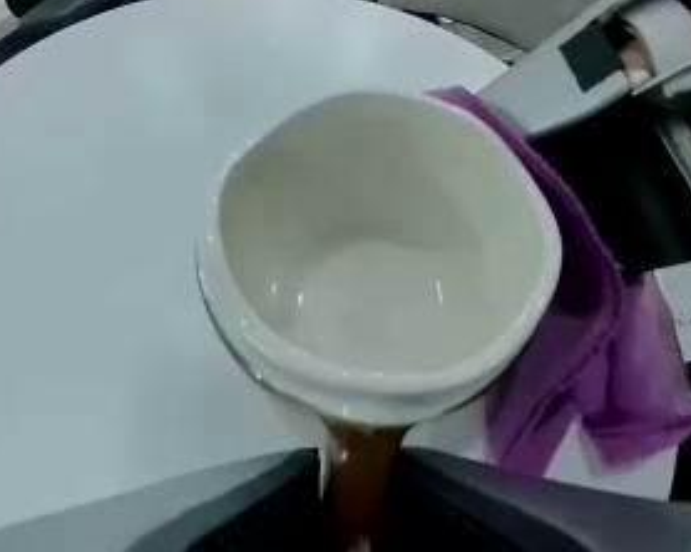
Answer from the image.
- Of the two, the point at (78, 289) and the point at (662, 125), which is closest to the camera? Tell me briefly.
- I'd say the point at (662, 125).
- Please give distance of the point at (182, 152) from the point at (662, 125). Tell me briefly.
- Looks like 272 millimetres.
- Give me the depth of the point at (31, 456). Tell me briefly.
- Looks like 153 millimetres.
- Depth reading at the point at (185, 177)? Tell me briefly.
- It's 229 millimetres away.
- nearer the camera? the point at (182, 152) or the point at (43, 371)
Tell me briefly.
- the point at (43, 371)
